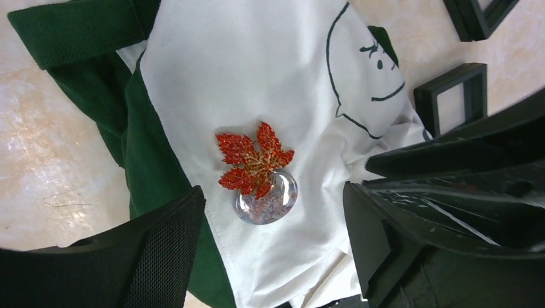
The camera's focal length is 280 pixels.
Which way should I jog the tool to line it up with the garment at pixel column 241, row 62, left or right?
left
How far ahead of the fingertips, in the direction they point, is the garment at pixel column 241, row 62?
56 millimeters
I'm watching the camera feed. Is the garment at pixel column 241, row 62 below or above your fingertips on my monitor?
above
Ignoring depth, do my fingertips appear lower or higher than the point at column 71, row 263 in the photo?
higher
